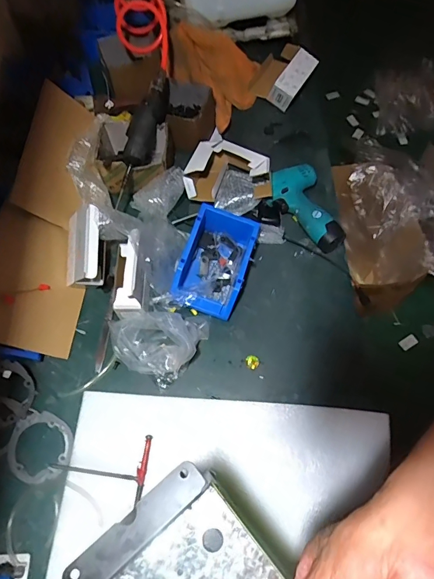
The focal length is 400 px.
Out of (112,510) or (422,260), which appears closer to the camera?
(112,510)

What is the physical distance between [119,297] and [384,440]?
479 mm

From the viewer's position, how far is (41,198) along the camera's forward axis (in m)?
0.747

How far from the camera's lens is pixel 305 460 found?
0.593 metres

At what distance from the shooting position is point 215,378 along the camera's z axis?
683mm

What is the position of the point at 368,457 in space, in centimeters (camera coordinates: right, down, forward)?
(22.4, 24.8, 58.6)

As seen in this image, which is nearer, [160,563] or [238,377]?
[160,563]

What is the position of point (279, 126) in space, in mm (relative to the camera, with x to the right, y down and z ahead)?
(144, -373, 912)

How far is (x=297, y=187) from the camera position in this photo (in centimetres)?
78.9

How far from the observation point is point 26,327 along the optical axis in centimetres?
67.2

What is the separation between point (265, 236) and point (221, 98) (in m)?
0.367

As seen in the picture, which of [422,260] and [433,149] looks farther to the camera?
[433,149]

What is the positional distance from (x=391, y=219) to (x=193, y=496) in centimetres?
115.0

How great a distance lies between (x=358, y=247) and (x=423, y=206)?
0.257 meters

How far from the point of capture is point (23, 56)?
0.909 meters

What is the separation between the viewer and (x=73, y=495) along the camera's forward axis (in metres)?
0.612

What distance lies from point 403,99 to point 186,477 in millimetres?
1876

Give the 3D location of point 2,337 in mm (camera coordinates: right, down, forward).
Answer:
(-347, 78, 644)

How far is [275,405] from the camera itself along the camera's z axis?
62.4 centimetres

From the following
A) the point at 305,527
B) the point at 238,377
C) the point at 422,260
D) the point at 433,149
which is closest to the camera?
the point at 305,527

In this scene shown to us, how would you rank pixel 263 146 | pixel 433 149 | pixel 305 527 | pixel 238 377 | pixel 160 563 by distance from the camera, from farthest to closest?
1. pixel 433 149
2. pixel 263 146
3. pixel 238 377
4. pixel 305 527
5. pixel 160 563

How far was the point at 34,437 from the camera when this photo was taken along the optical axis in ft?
2.144

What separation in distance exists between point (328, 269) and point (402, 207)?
637 millimetres
